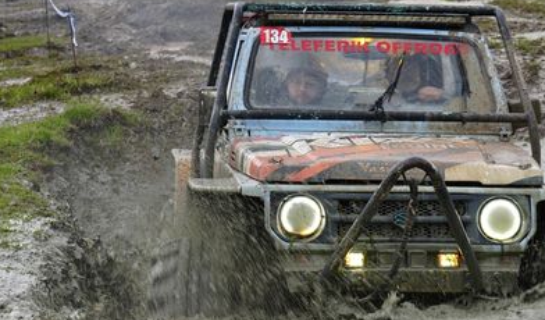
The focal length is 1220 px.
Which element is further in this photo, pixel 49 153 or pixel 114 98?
pixel 114 98

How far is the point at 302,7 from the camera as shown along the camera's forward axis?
6.85 m

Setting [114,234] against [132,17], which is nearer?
[114,234]

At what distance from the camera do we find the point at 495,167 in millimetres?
5572

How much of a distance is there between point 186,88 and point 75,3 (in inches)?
628

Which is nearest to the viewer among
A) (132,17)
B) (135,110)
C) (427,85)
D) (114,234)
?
(427,85)

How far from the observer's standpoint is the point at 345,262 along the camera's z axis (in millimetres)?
5485

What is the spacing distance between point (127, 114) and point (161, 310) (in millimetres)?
6867

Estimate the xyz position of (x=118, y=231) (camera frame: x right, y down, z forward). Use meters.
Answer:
(-1.13, 0.53, 9.03)

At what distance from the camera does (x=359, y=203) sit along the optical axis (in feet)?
18.0

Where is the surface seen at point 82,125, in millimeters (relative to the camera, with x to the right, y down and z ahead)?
(-1828, -328, 11867)

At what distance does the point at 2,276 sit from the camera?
677 cm

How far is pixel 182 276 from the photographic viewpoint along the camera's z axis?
19.4 ft

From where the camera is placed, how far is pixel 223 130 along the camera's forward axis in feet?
22.2

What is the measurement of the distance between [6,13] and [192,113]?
16.4m

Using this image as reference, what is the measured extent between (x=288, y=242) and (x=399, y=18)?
8.48ft

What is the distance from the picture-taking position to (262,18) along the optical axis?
6918mm

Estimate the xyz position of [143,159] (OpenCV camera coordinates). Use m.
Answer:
(-1.21, -0.01, 11.54)

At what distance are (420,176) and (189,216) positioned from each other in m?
1.28

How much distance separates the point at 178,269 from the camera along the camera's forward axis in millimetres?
5963

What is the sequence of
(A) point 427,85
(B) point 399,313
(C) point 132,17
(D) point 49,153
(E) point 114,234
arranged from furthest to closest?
(C) point 132,17, (D) point 49,153, (E) point 114,234, (A) point 427,85, (B) point 399,313

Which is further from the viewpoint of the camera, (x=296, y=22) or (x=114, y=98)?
(x=114, y=98)

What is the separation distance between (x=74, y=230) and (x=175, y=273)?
242cm
